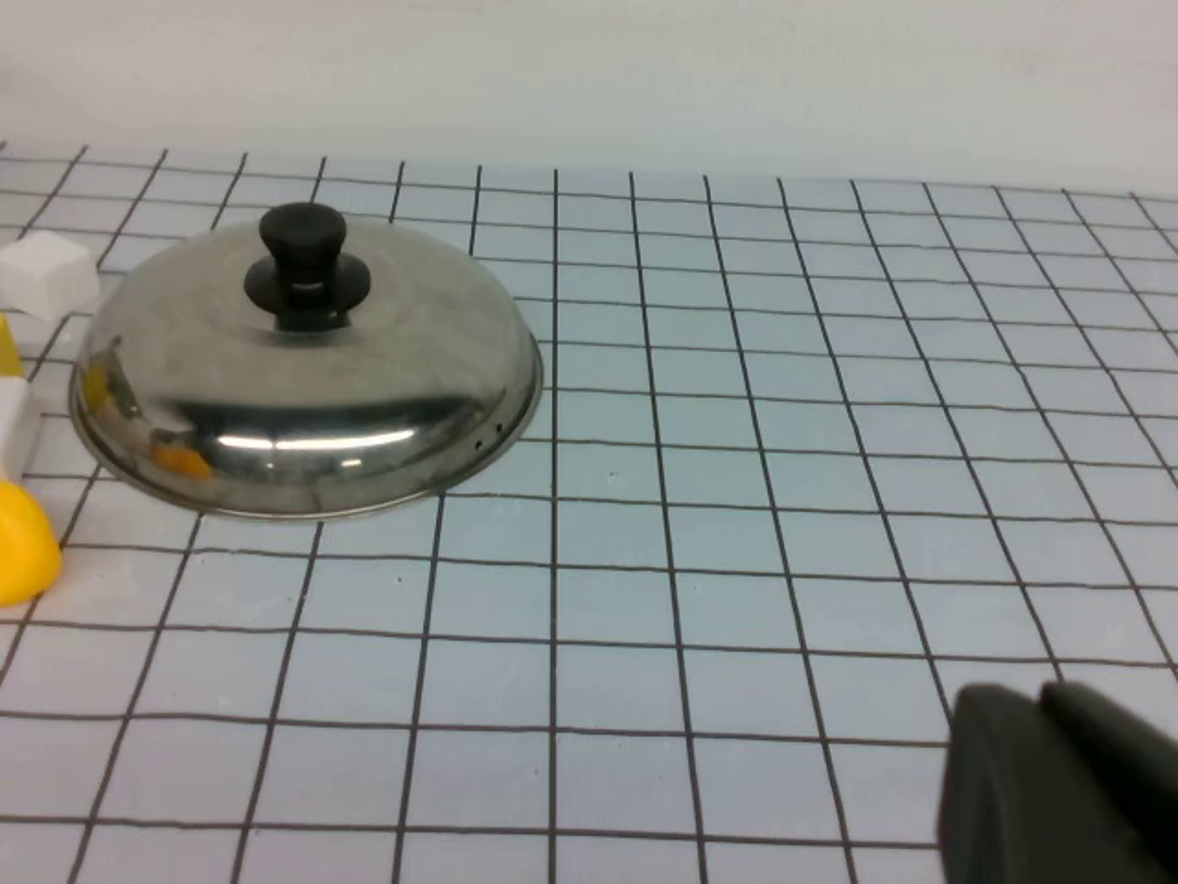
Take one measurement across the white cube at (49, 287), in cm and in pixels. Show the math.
Actual span ≈ 4.7 cm
Edge pixels: (49, 232), (49, 321)
Span in pixels = 321 - 232 = 89 px
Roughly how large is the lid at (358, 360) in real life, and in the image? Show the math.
Actual span ≈ 21.5 cm
Edge pixels: (78, 360), (540, 360)
Span in pixels = 540 - 78 = 462 px
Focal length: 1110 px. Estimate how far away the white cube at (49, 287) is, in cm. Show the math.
Depth = focal length * actual span / span in pixels = 1110 * 4.7 / 89 = 58.6 cm
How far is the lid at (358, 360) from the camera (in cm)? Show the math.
Depth = focal length * actual span / span in pixels = 1110 * 21.5 / 462 = 51.7 cm
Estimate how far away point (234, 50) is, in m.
0.692
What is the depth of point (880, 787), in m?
0.413
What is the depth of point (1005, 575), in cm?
50.3
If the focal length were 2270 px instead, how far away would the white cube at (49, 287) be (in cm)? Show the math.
Depth = focal length * actual span / span in pixels = 2270 * 4.7 / 89 = 119.9 cm
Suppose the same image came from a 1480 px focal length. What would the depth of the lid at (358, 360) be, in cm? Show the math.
Depth = focal length * actual span / span in pixels = 1480 * 21.5 / 462 = 68.9 cm
